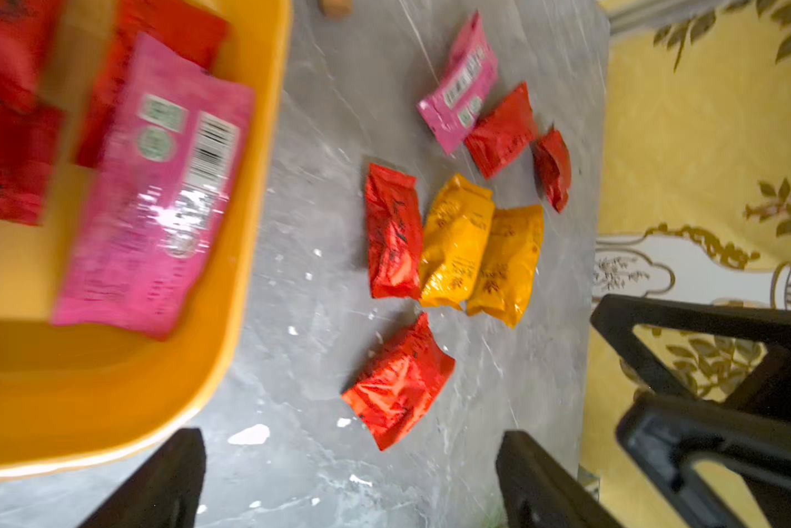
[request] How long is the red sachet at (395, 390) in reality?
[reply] 85 mm
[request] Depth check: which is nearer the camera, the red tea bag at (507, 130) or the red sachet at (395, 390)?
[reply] the red sachet
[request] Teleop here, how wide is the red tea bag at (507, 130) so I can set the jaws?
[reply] 49 mm
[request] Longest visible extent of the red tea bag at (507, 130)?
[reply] 82 mm
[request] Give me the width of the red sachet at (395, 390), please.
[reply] 56 mm
